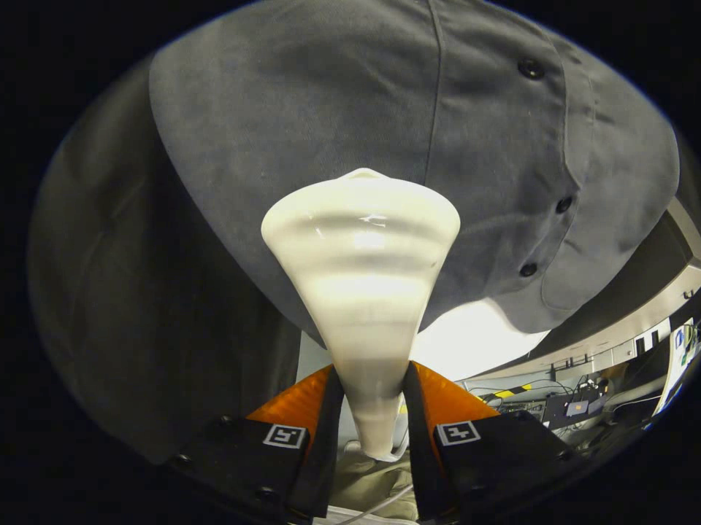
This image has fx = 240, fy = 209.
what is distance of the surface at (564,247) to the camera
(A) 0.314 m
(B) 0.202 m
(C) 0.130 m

(C) 0.130 m

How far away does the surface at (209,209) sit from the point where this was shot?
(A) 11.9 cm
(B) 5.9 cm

(A) 11.9 cm

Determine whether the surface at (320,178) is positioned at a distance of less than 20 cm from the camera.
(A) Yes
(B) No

(A) Yes

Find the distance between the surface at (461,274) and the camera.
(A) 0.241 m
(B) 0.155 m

(B) 0.155 m

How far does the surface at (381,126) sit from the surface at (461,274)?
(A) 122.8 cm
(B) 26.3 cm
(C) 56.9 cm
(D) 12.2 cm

(D) 12.2 cm

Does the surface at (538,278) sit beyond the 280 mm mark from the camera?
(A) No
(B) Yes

(A) No

